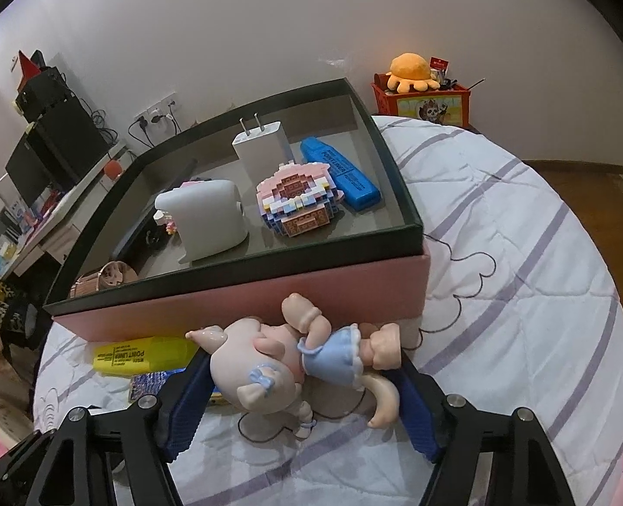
camera range to the surface at (369, 127): 6.2 inches
the surface at (360, 75) farther than the surface at (203, 314) by: 29.9 inches
depth reading for the surface at (118, 367): 5.4 inches
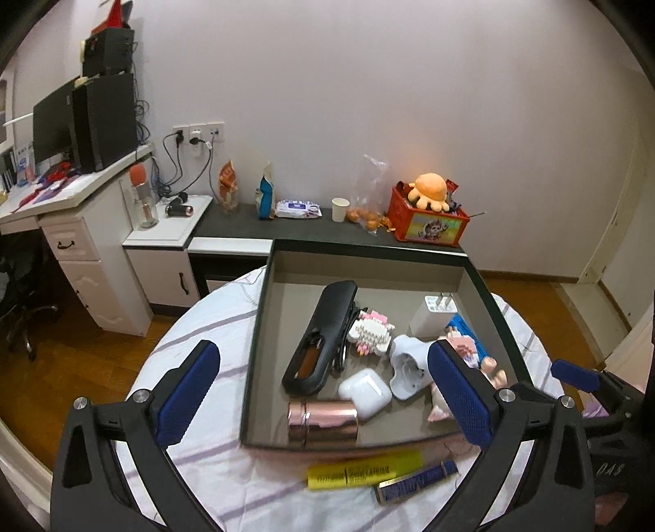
camera range to the surface at (444, 118): 34.9 inches
depth reading for the surface at (203, 198): 41.4 inches
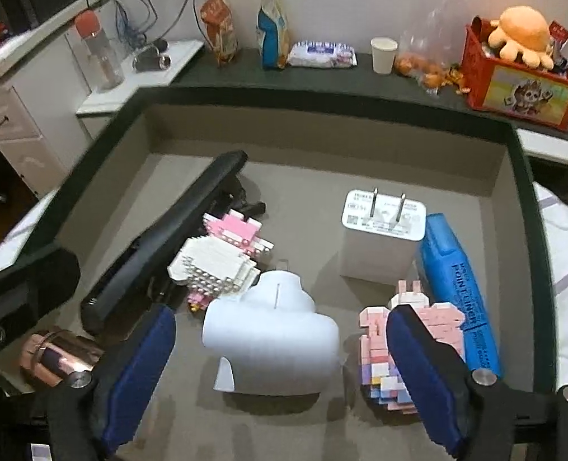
camera range to the surface at (360, 308): 7.3 inches
depth reading for the surface at (153, 187): 9.9 inches
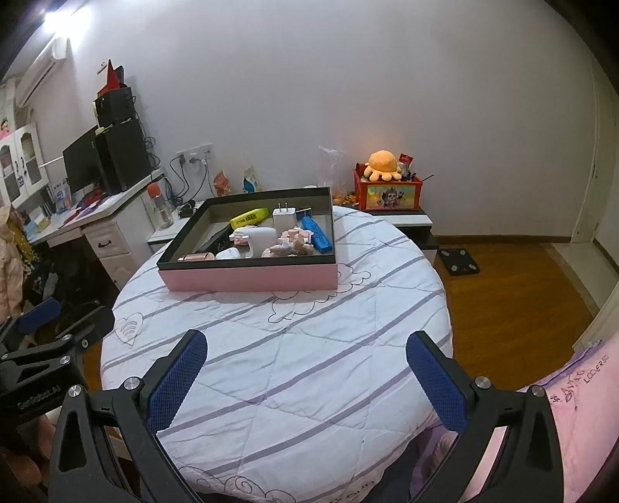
camera range to the surface at (248, 110): 40.7 inches
depth reading for the surface at (192, 370): 3.5 inches
